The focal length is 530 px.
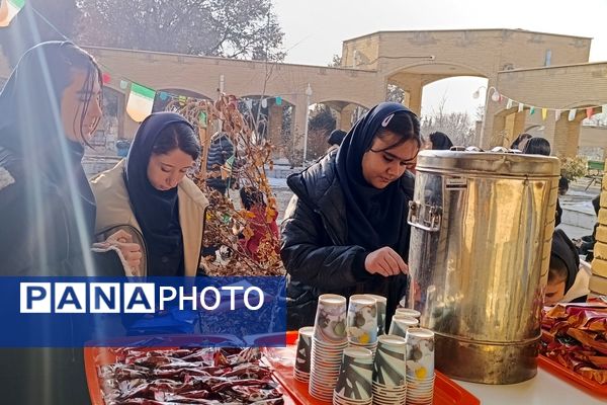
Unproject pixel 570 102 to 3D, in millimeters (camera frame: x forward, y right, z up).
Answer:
(15492, 7750, 2897)

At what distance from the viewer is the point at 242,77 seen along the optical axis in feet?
56.2

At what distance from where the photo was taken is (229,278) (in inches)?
107

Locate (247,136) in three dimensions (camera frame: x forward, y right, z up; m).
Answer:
(2.80, -0.30, 0.35)

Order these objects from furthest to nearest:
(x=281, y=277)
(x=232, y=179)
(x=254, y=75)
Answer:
(x=254, y=75), (x=232, y=179), (x=281, y=277)

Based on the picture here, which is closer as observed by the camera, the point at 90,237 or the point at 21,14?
the point at 90,237

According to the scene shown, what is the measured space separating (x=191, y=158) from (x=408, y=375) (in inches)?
47.8

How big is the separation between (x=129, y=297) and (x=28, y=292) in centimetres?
33

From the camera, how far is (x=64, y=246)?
1.25m

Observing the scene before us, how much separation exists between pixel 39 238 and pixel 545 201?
1.07 meters

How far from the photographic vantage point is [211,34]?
2116 cm

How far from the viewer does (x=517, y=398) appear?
0.93 m

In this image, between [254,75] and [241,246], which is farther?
[254,75]

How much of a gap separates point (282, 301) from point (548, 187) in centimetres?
95

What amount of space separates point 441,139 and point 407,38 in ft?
49.1

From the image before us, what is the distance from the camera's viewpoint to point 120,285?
1481mm

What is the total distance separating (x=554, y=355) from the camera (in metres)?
1.12

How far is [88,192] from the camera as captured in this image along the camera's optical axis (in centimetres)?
149

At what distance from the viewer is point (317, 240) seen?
1.47 meters

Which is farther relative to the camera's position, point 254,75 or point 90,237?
point 254,75

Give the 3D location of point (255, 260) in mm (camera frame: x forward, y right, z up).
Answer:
(2748, -248, -300)

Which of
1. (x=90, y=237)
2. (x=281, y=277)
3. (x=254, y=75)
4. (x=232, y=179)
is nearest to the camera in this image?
(x=90, y=237)

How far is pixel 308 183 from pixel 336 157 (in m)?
0.11
